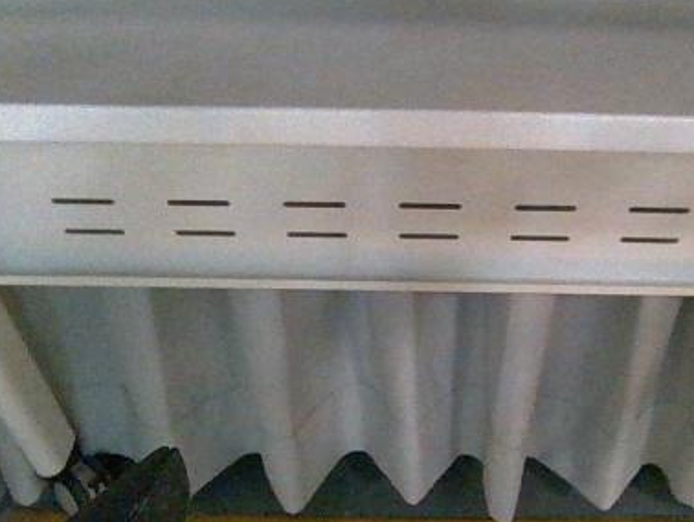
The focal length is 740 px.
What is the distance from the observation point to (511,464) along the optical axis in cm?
75.1

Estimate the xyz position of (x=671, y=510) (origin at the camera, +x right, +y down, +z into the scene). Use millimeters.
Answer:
(366, 281, 787)

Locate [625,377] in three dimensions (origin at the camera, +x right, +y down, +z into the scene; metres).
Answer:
(0.282, 0.118, 0.717)

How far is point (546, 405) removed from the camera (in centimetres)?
79.0

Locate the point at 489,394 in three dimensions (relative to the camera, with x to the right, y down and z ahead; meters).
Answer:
(0.144, 0.134, 0.726)

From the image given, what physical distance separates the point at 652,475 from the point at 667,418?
0.251 feet

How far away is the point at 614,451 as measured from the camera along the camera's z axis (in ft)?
2.445

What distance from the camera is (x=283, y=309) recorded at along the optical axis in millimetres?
701

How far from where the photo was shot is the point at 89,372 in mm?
780

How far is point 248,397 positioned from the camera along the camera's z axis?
814mm

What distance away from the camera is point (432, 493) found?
81.0cm

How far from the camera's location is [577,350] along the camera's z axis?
0.753 metres

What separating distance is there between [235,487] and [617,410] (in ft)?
1.393

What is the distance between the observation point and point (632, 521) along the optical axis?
790 mm
